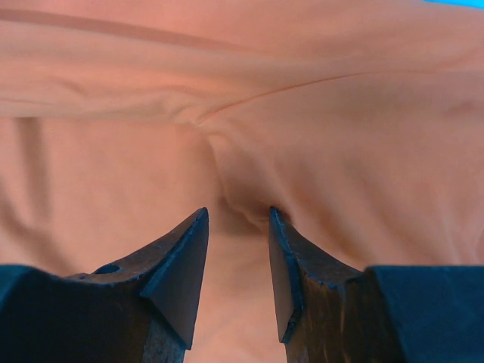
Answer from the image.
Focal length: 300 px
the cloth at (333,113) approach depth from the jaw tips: 4.7 cm
